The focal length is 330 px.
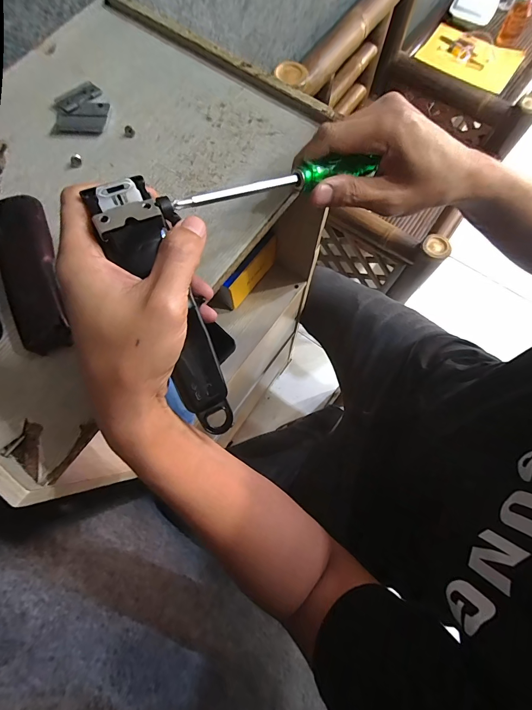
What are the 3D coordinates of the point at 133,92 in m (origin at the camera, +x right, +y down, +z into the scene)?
(-0.127, -0.250, 0.311)

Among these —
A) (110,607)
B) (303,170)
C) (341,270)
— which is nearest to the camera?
(303,170)

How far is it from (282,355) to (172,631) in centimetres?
83.6

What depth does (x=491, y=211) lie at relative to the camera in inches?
11.99

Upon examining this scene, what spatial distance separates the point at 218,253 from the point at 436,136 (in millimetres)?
183

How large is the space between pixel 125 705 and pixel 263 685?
0.193 m

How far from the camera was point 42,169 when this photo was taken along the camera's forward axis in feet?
0.948

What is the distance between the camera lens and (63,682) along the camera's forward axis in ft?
0.782

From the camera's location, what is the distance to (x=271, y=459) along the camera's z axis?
622 mm

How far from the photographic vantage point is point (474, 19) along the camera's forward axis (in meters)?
1.072

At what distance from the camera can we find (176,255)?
185mm

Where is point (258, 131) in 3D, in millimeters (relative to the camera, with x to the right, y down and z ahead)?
(-7, -205, 300)

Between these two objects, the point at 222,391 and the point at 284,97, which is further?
the point at 284,97

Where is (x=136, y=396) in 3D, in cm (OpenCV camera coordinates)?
(-7.5, 2.4, 19.0)

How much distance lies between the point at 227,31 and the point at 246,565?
0.767 meters

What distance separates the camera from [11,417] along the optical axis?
0.775 feet

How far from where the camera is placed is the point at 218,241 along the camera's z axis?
0.273 m

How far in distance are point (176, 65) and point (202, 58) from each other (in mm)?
26

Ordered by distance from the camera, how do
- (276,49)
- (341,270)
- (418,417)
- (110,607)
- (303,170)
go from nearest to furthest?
1. (303,170)
2. (110,607)
3. (418,417)
4. (276,49)
5. (341,270)

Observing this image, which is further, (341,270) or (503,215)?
(341,270)

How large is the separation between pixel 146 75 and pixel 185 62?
0.130 ft

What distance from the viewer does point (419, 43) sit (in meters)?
1.040
